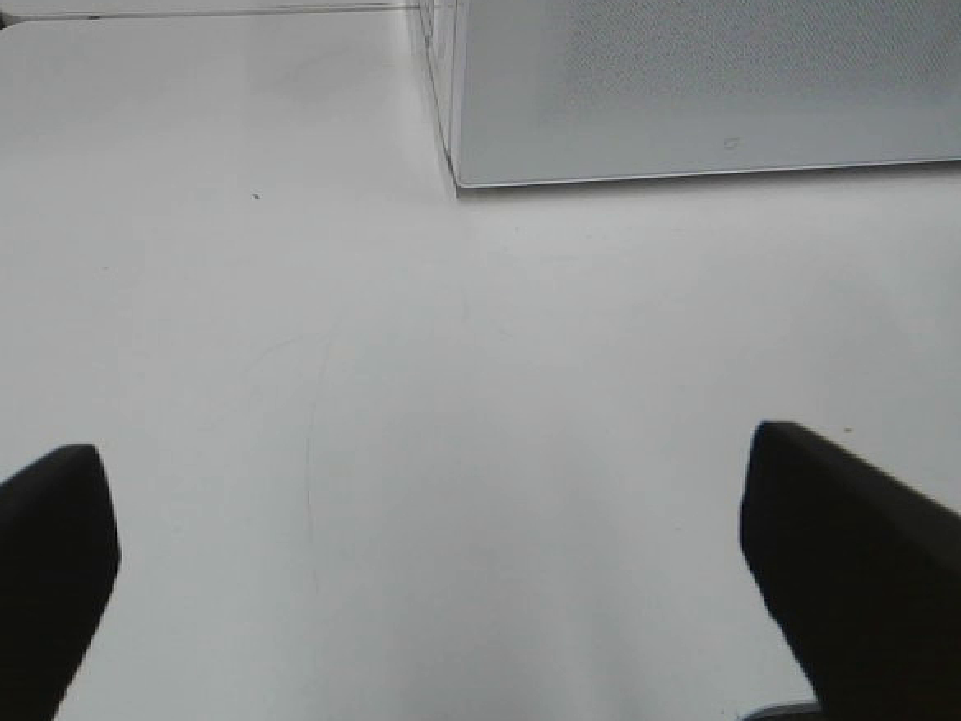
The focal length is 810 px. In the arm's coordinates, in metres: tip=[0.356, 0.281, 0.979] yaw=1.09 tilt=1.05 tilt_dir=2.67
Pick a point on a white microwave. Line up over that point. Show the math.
White microwave: pixel (571, 76)
Going straight down, the gripper lands: below the picture
Gap right in the picture ≈ 0.081 m
Gap up in the picture ≈ 0.357 m
Picture right, in the arm's axes = (cos(yaw), sin(yaw)) = (cos(1.09), sin(1.09)) = (0.462, 0.887)
Picture up, in the arm's axes = (-sin(yaw), cos(yaw)) = (-0.887, 0.462)
Move = gap right × picture right + gap up × picture up = 0.081 × (0.462, 0.887) + 0.357 × (-0.887, 0.462) = (-0.279, 0.237) m
Target = tip + move = (0.356, 0.281) + (-0.279, 0.237) = (0.077, 0.518) m
Length of the move = √((-0.279)² + 0.237²) = 0.366 m
Lined up before the move (within 0.02 m)? 0.366 ≥ 0.02, so no
